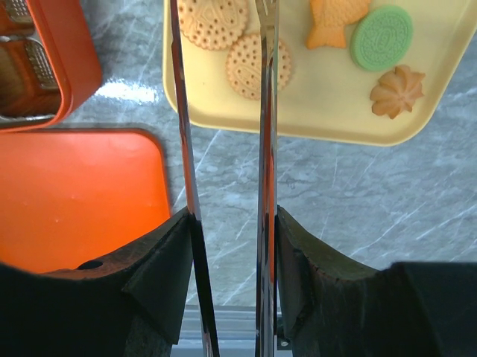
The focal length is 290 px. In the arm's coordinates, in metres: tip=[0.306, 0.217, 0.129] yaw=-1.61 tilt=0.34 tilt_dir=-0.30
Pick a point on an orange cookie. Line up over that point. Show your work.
Orange cookie: at (212, 24)
Spot straight below the gripper: (227, 134)
Offset right in the picture ≈ -0.007 m
Offset up in the picture ≈ 0.080 m
Picture right, in the arm's axes = (cos(yaw), sin(yaw)) = (cos(-1.61), sin(-1.61)) = (-0.039, -0.999)
Picture up, in the arm's axes = (-sin(yaw), cos(yaw)) = (0.999, -0.039)
Move = offset right × picture right + offset up × picture up = -0.007 × (-0.039, -0.999) + 0.080 × (0.999, -0.039) = (0.080, 0.004) m
Goal = tip + move = (0.306, 0.217) + (0.080, 0.004) = (0.386, 0.221) m
Distance to move = √(0.080² + 0.004²) = 0.080 m
Lined up before the move (within 0.02 m)? 0.080 ≥ 0.02, so no
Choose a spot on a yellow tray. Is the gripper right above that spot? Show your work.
Yellow tray: at (325, 104)
Spot straight below the gripper: (227, 134)
Offset right in the picture ≈ 0.082 m
Offset up in the picture ≈ 0.018 m
Picture right, in the arm's axes = (cos(yaw), sin(yaw)) = (cos(-1.61), sin(-1.61)) = (-0.039, -0.999)
Picture up, in the arm's axes = (-sin(yaw), cos(yaw)) = (0.999, -0.039)
Move = offset right × picture right + offset up × picture up = 0.082 × (-0.039, -0.999) + 0.018 × (0.999, -0.039) = (0.015, -0.083) m
Goal = tip + move = (0.306, 0.217) + (0.015, -0.083) = (0.321, 0.134) m
Distance to move = √(0.015² + (-0.083)²) = 0.084 m
Lined up (within 0.02 m)? 0.084 ≥ 0.02, so no
